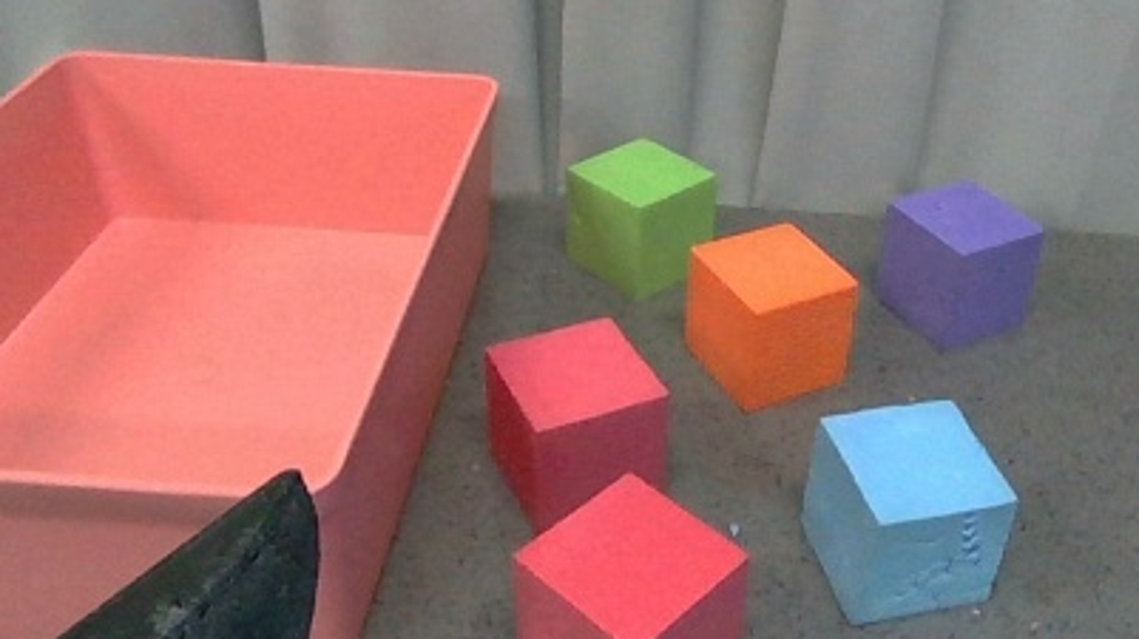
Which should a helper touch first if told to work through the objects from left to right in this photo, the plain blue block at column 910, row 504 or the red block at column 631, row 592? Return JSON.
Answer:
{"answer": "the red block"}
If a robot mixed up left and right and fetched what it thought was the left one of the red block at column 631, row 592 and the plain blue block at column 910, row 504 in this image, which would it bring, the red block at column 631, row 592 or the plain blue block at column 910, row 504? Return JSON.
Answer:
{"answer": "the plain blue block"}
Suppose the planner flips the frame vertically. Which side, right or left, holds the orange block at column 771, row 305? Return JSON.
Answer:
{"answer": "right"}
